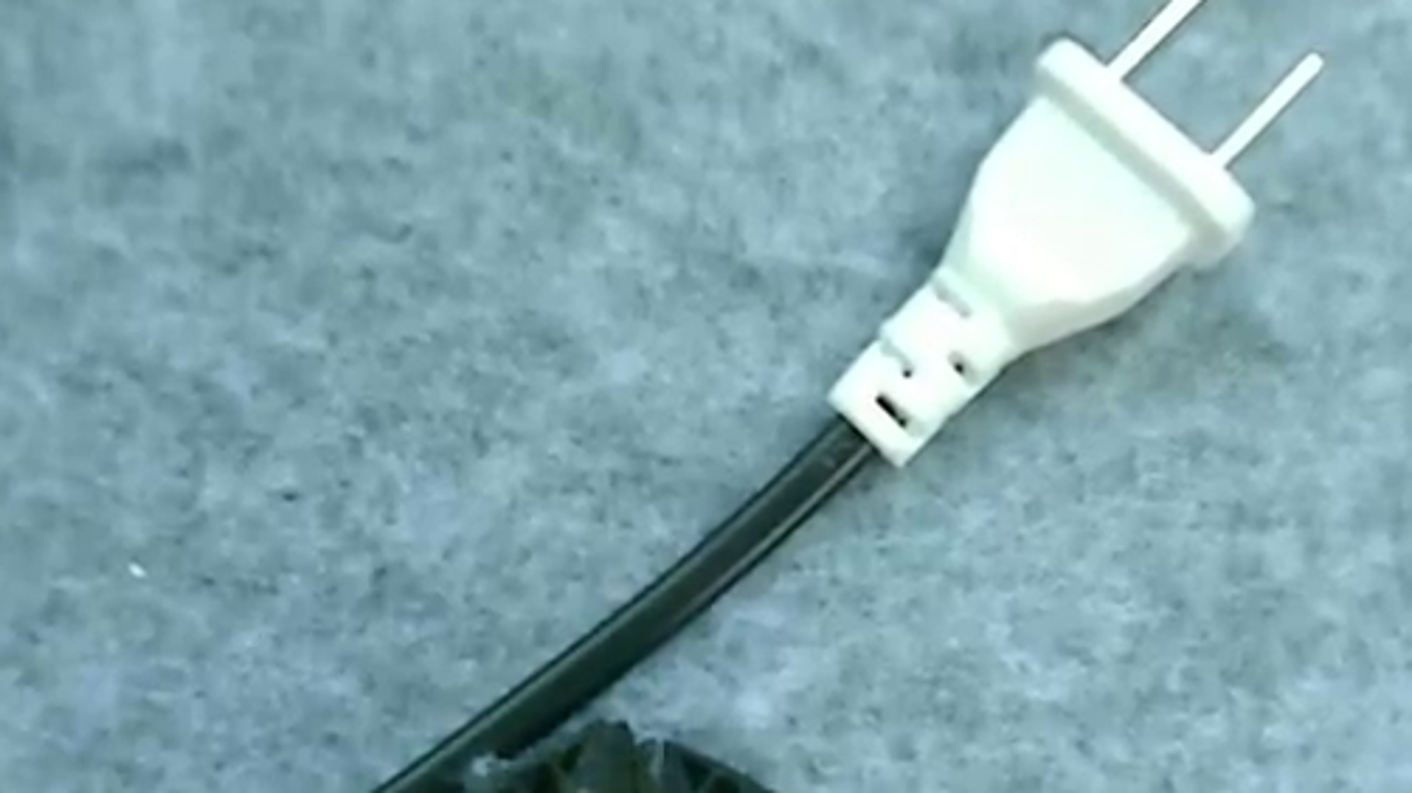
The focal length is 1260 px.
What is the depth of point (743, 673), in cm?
12.7
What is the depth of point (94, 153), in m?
0.13
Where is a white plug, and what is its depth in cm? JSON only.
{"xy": [1095, 203], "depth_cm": 11.8}
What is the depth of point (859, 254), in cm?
13.1
